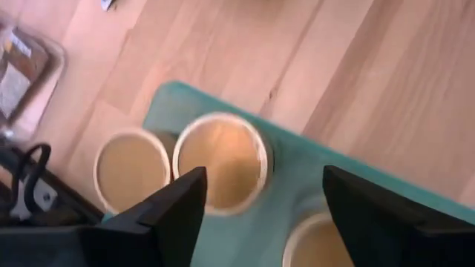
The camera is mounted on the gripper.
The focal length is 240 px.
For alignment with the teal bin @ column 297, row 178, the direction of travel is right.
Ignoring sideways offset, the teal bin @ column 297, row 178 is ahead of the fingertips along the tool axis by 11.1 cm.
